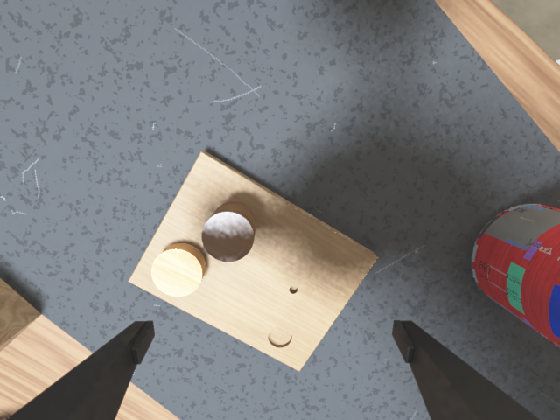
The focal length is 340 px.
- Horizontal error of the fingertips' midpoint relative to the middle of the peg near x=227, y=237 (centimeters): 3.1 cm
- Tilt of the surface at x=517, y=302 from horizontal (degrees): 90 degrees
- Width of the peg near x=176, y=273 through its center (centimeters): 2.8 cm
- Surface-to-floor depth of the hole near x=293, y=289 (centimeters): 0.5 cm
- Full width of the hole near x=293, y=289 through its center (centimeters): 0.5 cm
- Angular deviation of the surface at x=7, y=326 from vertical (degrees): 0 degrees
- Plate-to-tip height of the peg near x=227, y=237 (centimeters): 2.9 cm
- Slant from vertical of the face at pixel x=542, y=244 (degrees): 0 degrees
